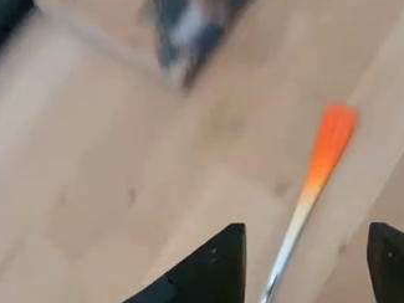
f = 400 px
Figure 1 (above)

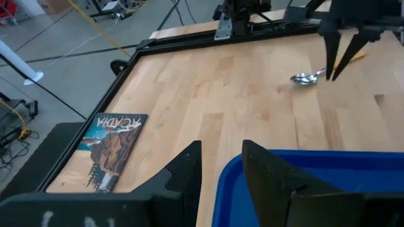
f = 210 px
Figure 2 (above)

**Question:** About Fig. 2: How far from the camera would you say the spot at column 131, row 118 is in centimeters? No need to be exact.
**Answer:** Measured from the camera, the spot at column 131, row 118 is 52 centimeters away.

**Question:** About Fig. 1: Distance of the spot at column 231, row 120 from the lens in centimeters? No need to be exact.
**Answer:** The spot at column 231, row 120 is at a depth of 27 centimeters.

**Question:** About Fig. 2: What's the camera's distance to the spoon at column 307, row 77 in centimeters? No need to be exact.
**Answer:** The image puts the spoon at column 307, row 77 at a depth of 44 centimeters.

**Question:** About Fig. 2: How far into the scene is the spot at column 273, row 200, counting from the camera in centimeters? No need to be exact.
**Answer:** The spot at column 273, row 200 lies at roughly 7 centimeters from the camera.

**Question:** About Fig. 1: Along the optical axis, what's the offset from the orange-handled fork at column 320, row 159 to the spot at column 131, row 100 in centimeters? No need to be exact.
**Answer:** Measured from the camera, the spot at column 131, row 100 sits behind the orange-handled fork at column 320, row 159 by 6 centimeters.

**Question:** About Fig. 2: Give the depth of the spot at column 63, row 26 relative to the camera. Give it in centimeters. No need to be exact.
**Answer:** The range from the camera to the spot at column 63, row 26 is 461 centimeters.

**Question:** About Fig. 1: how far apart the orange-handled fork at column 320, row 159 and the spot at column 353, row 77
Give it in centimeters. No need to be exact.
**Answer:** Going straight from the orange-handled fork at column 320, row 159 to the spot at column 353, row 77 covers 6 centimeters.

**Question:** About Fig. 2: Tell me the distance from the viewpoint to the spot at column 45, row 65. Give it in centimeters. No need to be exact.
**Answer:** Along the camera's viewing axis, the spot at column 45, row 65 is 338 centimeters out.

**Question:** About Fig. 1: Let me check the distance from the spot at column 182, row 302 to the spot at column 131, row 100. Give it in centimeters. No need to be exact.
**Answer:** The spot at column 182, row 302 and the spot at column 131, row 100 sit about 25 centimeters from each other.

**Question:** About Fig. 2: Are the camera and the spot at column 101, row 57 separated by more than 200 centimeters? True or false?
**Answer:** true

